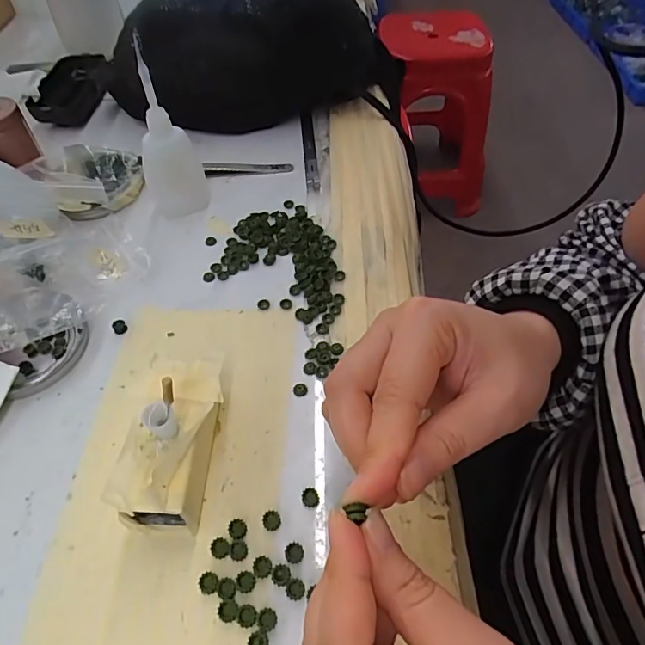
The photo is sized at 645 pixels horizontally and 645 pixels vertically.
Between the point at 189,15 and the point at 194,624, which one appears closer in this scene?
the point at 194,624

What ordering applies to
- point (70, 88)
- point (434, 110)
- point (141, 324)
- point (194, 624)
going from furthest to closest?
point (434, 110) > point (70, 88) > point (141, 324) > point (194, 624)

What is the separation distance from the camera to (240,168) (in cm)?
41.3

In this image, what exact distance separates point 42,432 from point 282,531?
0.149 meters

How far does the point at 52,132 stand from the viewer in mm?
460

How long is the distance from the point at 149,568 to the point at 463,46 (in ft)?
4.662

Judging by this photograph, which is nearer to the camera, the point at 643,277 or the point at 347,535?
the point at 347,535

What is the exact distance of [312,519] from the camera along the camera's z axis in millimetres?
239

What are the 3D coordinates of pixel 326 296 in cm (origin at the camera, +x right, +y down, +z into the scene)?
(0.2, -1.8, 32.3)

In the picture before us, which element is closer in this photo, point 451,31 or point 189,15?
point 189,15

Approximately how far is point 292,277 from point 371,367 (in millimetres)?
154

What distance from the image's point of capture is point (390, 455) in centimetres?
17.2

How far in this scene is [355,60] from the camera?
45.3cm

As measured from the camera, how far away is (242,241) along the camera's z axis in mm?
360

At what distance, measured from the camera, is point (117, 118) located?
47.2cm

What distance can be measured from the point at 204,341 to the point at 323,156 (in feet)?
0.701

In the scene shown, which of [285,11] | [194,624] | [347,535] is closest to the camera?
[347,535]

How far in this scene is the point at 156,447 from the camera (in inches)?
9.00

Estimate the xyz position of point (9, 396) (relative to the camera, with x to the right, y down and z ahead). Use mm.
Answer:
(-187, 44, 281)

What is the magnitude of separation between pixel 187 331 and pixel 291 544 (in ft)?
0.488

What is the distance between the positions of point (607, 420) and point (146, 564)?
0.233 meters

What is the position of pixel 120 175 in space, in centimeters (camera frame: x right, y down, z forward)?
(-16.3, -11.9, 38.1)

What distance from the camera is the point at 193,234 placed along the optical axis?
36.8 centimetres
